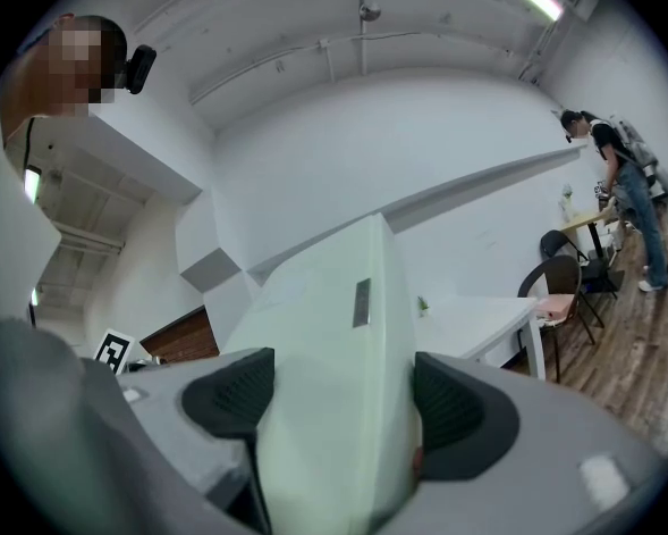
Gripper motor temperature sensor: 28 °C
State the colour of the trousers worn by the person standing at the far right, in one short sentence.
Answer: The trousers are blue.
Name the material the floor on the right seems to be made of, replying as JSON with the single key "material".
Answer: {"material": "wood"}
Range to the table at 476,317 in cm?
Answer: 63.2cm
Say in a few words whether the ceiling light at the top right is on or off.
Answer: Switched on
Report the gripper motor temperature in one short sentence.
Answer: The gripper motor temperature is 28 °C.
